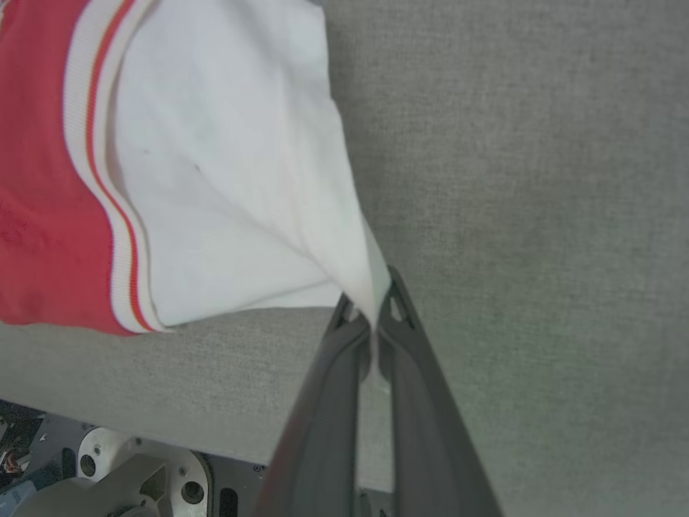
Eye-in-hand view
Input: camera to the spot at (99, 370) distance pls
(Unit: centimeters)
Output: Around 17.6 centimeters.
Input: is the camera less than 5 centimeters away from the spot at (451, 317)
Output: No.
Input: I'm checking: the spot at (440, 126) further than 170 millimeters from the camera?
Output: No.
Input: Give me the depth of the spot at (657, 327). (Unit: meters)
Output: Around 0.113 meters.
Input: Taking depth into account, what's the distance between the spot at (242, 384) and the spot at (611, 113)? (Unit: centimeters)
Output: Around 17.6 centimeters.
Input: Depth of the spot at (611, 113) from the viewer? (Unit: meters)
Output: Around 0.110 meters.
